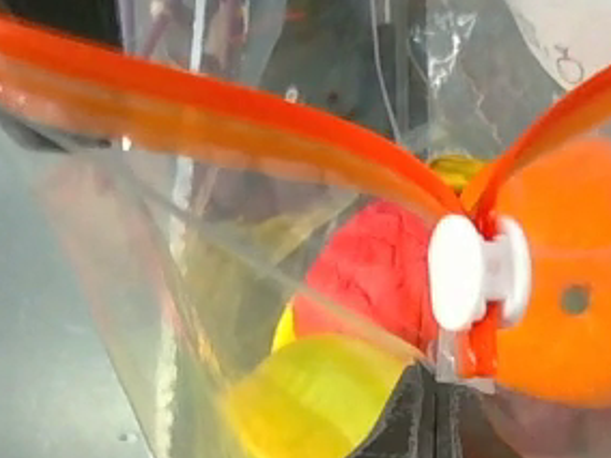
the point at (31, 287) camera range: 503 mm.
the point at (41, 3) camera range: 127 mm.
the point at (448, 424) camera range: 112 mm.
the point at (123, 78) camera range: 114 mm.
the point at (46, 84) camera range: 115 mm.
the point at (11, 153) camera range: 555 mm.
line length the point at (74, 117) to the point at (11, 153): 462 mm.
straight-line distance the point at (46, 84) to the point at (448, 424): 69 mm.
